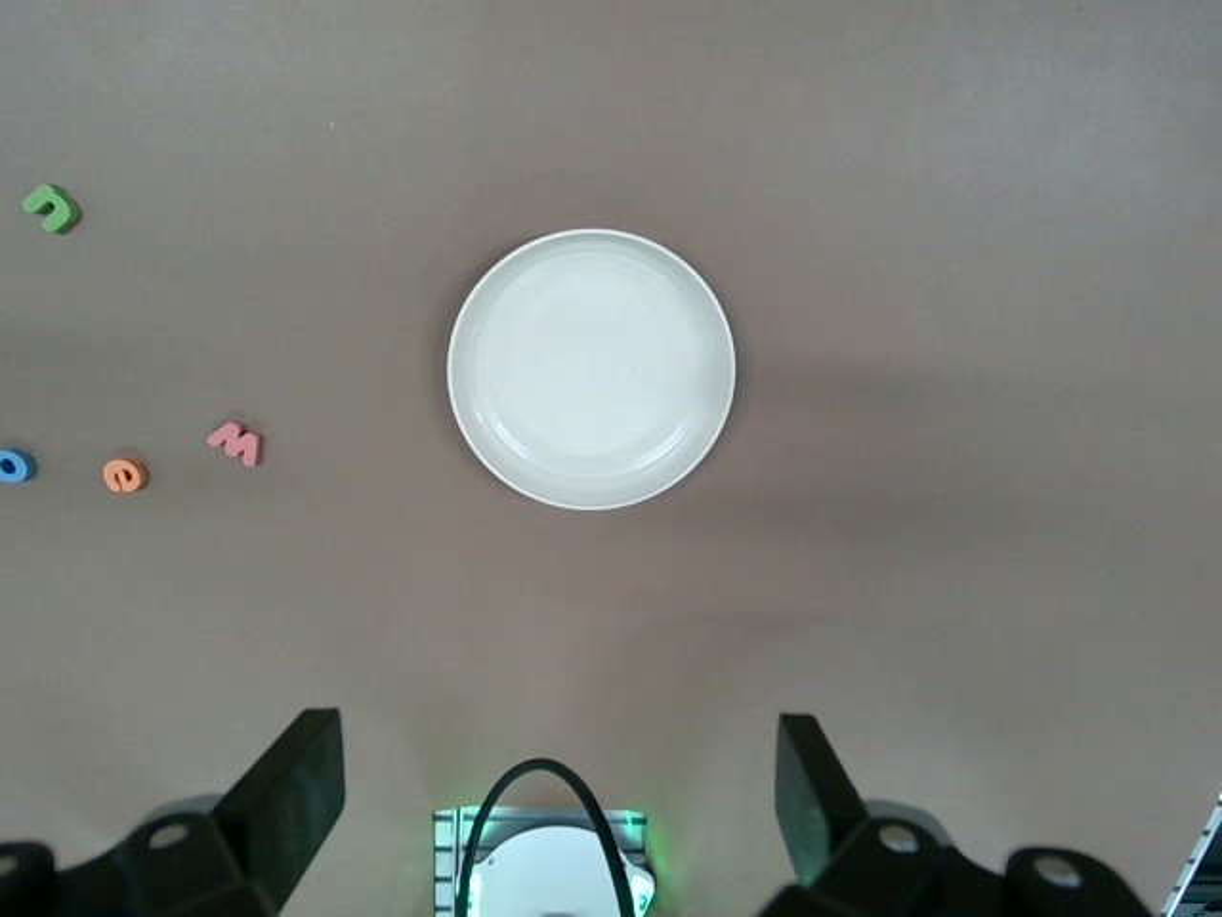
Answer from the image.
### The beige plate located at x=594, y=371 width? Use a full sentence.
To fit around the beige plate located at x=594, y=371, the fingers should spread 19.9 cm.

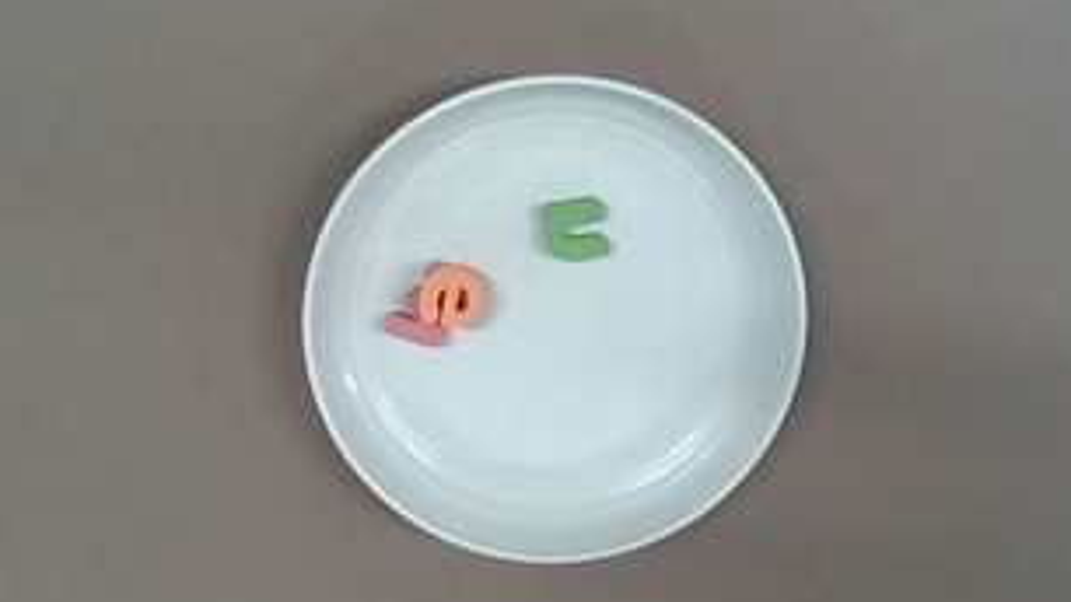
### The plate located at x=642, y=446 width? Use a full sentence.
To fit around the plate located at x=642, y=446, the fingers should spread 19.8 cm.

